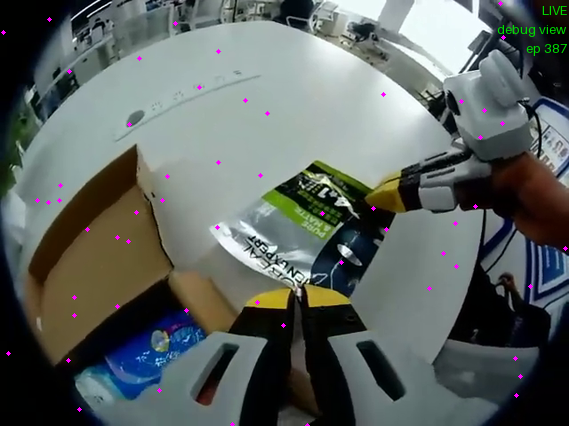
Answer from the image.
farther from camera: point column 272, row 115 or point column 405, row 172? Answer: point column 272, row 115
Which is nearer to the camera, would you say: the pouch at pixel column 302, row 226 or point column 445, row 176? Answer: point column 445, row 176
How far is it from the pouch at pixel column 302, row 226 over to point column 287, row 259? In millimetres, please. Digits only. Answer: 39
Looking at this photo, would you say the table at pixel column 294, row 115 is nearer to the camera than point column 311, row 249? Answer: No
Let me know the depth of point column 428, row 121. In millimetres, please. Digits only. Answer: 384
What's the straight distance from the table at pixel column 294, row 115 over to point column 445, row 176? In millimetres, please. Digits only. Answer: 220
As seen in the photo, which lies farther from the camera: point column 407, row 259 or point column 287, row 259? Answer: point column 407, row 259
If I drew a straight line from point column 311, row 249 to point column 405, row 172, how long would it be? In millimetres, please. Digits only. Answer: 117
